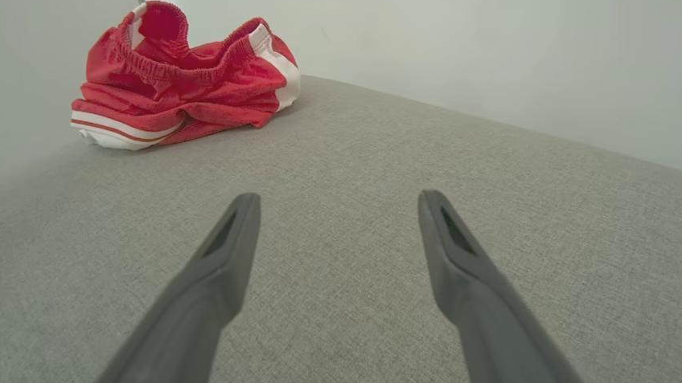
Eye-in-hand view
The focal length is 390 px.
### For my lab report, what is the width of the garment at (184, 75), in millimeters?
130 millimeters

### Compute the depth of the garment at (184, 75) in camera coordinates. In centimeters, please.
35.2 centimeters

